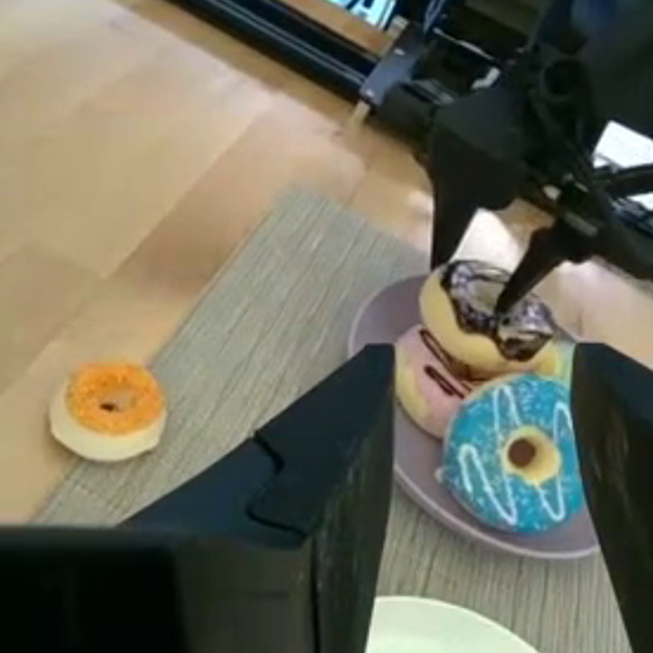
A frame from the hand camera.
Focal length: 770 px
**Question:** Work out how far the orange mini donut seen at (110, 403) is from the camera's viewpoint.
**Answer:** 13.9 inches

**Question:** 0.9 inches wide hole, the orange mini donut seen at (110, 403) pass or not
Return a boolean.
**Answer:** false

